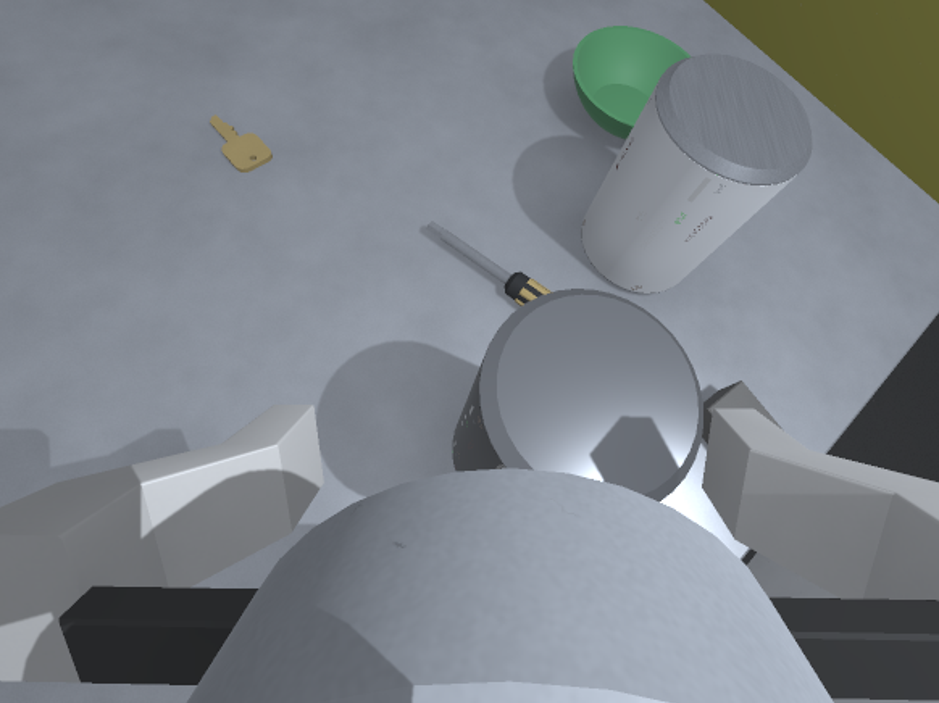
what is distance of the can at pixel <694, 170> to the camera
~194mm
Please estimate how far the can at pixel <584, 395> lies ahead of the gripper tips along its pointing axis.
~20mm
Quick one: gripper-relative move to the key, all three components?
Left: 161mm, up: 81mm, forward: 196mm
how much further forward from the fingertips to the bowl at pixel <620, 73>
~296mm
Give the end-effector-frame move to pixel <37, 276>, all three parts.
Left: 237mm, up: 16mm, forward: 129mm
How far is it, along the gripper's heading, from the fingertips to pixel <404, 442>?
~108mm
How deep is pixel <25, 234> relative to the fingertips, in the gripper's pointing direction?
~142mm
